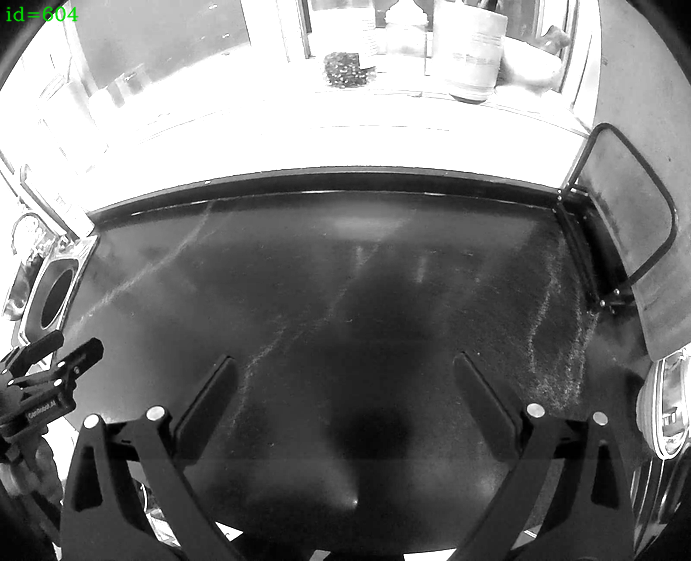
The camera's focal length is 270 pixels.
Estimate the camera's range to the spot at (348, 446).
24.2 cm
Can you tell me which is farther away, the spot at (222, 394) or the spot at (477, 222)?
the spot at (477, 222)
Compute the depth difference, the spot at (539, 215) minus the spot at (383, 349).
8.5 cm
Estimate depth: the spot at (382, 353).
29.1 cm
